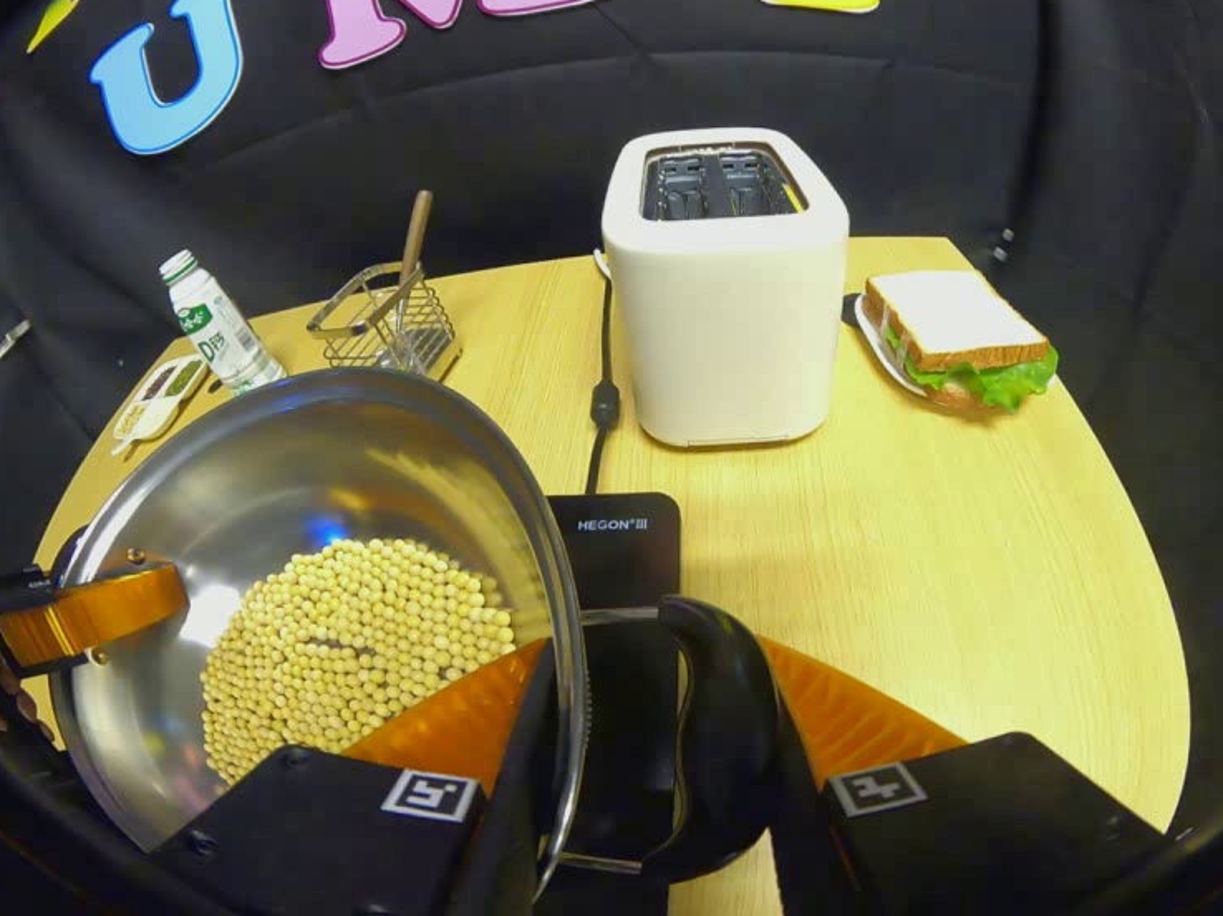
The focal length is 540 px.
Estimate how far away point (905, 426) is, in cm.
31.1
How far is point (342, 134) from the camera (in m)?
0.502
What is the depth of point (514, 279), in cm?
54.0
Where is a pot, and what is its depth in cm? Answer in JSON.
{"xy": [312, 499], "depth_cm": 20.8}
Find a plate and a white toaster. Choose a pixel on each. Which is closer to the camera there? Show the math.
Plate: pixel (887, 356), depth ≈ 34.1 cm
White toaster: pixel (726, 284), depth ≈ 23.0 cm
Compare the depths: 23.0 < 34.1
Closer: white toaster
